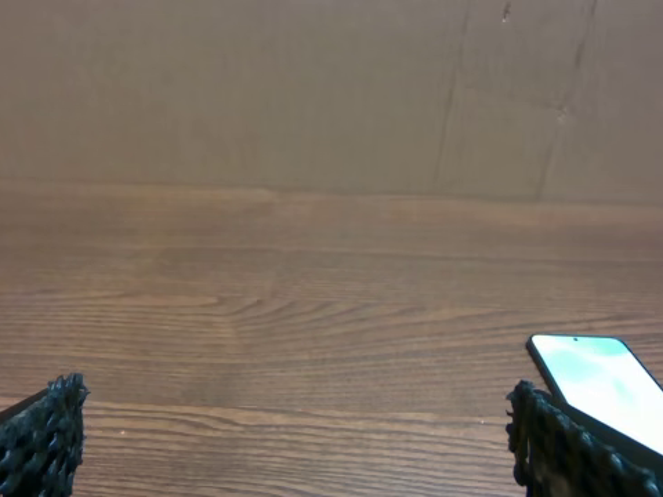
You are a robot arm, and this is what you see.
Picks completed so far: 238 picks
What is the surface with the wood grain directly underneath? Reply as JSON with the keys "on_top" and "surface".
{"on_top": "phone", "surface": "wooden tabletop"}

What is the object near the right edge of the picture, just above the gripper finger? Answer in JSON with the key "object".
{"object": "phone"}

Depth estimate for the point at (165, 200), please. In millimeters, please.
566 mm

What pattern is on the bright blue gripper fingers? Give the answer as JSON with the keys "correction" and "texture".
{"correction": "the gripper fingers are black, not bright blue", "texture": "bumpy"}

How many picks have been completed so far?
238 picks

